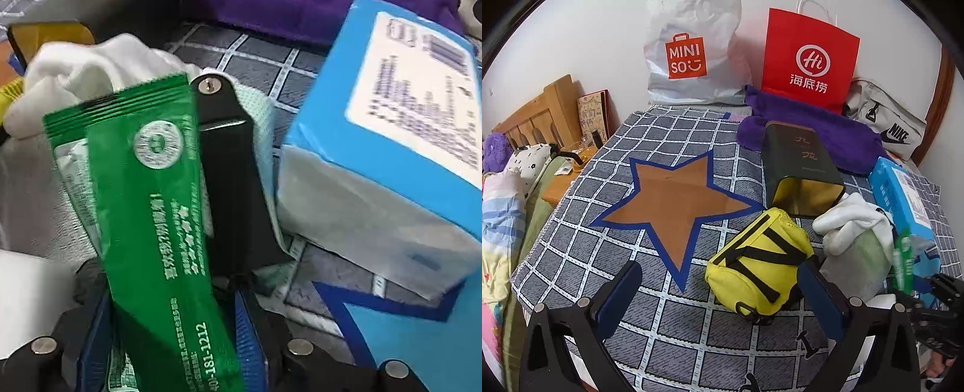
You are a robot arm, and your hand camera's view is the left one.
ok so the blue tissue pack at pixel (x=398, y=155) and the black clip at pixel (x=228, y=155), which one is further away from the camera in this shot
the black clip
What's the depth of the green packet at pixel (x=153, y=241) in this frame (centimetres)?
10.0 centimetres
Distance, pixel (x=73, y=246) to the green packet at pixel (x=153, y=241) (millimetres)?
51 millimetres
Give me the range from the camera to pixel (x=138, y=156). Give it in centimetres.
10.1 centimetres
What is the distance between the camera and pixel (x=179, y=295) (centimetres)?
9.9 centimetres
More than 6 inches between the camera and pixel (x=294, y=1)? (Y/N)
Y
